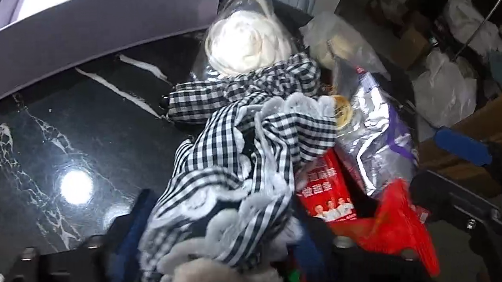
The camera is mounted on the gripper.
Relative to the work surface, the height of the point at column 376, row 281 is 7 centimetres.
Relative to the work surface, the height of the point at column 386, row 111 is 5 centimetres.
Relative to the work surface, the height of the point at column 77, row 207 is 0 centimetres.
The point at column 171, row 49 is 0 centimetres above the work surface.
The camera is 13 centimetres above the work surface.
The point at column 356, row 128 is 3 centimetres above the work surface.
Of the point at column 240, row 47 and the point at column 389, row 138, the point at column 389, row 138 is higher.
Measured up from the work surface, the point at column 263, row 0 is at 4 centimetres.
